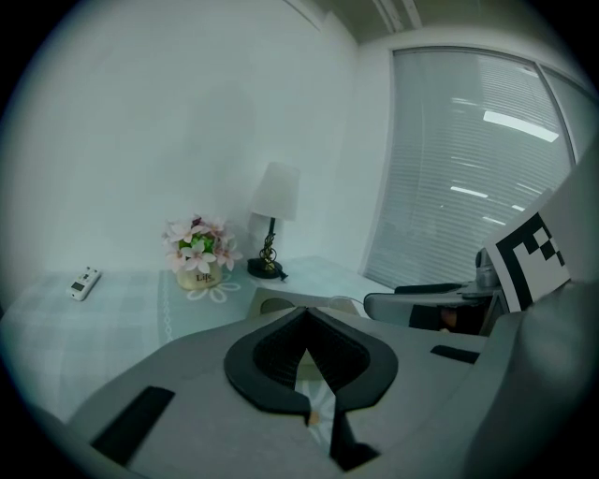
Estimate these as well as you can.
Can you measure the spot at (357, 123) to the spot at (240, 184) (centimeters)? Tell me briefly. -> The distance from the spot at (357, 123) to the spot at (240, 184) is 76.1 cm.
Tell me how far into the scene the spot at (343, 324) sits, measured from the camera. In centimeters, please. Tell me briefly. -> Along the camera's viewing axis, the spot at (343, 324) is 7.8 cm out.
how far between the spot at (354, 153) and the spot at (387, 168)
In centimeters, please. Tell me briefly. -> The spot at (387, 168) lies at a distance from the spot at (354, 153) of about 20.4 cm.
